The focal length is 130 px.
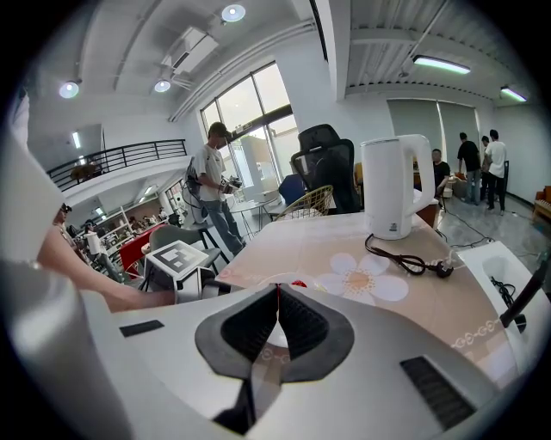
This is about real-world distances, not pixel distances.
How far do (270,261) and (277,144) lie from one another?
4.343 metres

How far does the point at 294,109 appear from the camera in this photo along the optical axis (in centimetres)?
293.0

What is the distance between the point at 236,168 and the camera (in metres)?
4.528

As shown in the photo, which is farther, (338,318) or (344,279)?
(344,279)

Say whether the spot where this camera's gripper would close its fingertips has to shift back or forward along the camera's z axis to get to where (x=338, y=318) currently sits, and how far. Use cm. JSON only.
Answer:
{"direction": "back", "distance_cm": 5.3}

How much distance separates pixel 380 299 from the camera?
0.170 m

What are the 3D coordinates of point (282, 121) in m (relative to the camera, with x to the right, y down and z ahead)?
(0.180, -3.092, 3.483)

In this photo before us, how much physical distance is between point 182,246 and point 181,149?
6516mm

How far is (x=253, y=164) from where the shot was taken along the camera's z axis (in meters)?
2.923

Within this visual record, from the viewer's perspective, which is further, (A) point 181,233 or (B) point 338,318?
(A) point 181,233

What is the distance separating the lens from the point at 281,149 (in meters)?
3.886

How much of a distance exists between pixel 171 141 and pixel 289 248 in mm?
6506

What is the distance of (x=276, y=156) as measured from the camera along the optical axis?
4.024 meters

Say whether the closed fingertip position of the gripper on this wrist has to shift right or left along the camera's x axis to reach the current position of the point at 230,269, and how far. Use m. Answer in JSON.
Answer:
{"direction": "left", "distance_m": 0.140}

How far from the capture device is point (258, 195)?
1.196 m

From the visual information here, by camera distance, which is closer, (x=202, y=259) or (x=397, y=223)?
(x=202, y=259)

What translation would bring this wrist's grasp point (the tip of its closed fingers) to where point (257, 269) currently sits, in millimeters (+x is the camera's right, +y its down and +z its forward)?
(-47, 87, 246)

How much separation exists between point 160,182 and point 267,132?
16.917ft

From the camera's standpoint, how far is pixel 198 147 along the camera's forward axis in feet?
14.249

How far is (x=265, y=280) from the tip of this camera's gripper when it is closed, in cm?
22.1

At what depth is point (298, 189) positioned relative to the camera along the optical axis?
5.314ft

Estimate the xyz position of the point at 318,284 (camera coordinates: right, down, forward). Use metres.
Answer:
(0.089, 0.135, 0.252)

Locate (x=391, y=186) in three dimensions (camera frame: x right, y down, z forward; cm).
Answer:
(27.2, -8.2, 24.5)

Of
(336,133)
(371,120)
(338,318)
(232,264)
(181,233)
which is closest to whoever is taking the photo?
(338,318)

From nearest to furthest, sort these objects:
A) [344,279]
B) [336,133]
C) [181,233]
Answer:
[344,279] → [336,133] → [181,233]

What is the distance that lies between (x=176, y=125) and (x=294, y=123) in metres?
5.026

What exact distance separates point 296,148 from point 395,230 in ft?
13.470
